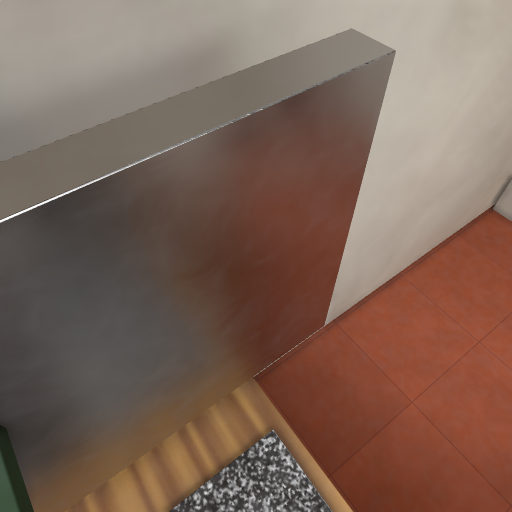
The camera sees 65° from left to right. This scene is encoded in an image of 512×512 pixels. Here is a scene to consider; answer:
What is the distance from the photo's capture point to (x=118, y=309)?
379 mm

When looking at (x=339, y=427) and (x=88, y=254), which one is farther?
(x=339, y=427)

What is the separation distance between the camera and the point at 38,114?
0.513 metres

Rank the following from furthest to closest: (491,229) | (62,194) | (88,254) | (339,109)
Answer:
(491,229)
(339,109)
(88,254)
(62,194)

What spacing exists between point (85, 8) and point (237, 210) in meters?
0.313

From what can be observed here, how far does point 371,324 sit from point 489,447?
2.096 feet

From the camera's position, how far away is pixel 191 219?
35.9cm

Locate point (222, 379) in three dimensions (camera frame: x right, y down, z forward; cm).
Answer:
(-5.5, 20.3, 66.4)

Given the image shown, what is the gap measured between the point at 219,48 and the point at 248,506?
0.717 meters

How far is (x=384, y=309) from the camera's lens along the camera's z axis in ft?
6.294

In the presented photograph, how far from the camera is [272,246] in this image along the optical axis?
477 millimetres

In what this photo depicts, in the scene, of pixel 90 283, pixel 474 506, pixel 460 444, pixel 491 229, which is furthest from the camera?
pixel 491 229

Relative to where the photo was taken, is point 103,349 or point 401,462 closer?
point 103,349

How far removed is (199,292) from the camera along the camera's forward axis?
1.463 ft

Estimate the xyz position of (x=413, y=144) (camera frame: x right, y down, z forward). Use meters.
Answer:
(0.471, -0.333, 1.206)

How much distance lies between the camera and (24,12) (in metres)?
0.437

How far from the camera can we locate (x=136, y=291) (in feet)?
1.240

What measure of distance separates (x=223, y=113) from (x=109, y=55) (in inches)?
11.63

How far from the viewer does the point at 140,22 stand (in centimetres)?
51.5

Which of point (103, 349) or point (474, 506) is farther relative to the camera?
point (474, 506)

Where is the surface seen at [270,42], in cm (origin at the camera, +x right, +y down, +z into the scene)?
(2.4, -34.7, 65.6)

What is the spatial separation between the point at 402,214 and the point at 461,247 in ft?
2.680

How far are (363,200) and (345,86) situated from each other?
91.6cm
